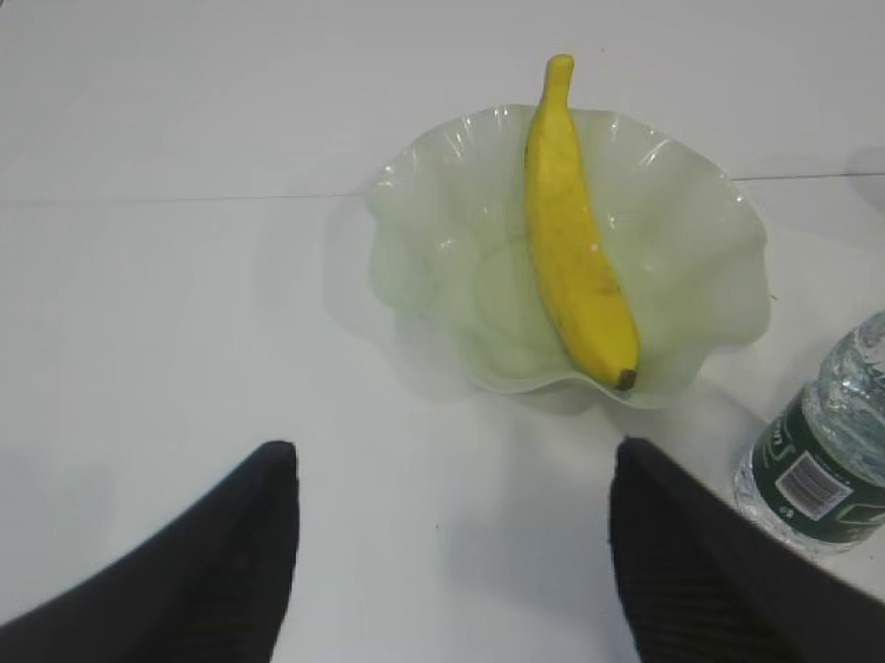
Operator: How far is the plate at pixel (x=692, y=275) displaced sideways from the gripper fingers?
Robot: Right 5.5 inches.
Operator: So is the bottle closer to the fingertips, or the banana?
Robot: The bottle.
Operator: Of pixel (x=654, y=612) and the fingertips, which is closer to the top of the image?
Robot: The fingertips.
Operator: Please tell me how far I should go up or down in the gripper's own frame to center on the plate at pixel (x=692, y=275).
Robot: Down 2.0 inches.
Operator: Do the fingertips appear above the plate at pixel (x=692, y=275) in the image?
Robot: No.
